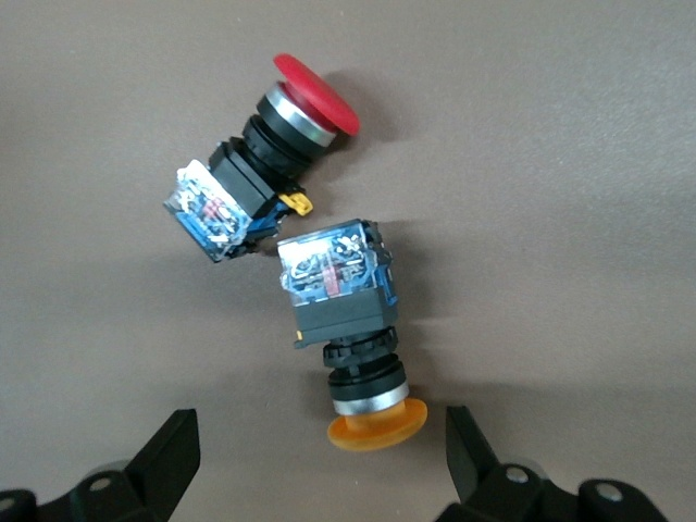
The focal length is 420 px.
Input: Find a yellow-capped button. Give the pixel, then the depth in cm. Write absent for anything that's not in the picture.
Output: (348, 327), 15 centimeters
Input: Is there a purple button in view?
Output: Nope
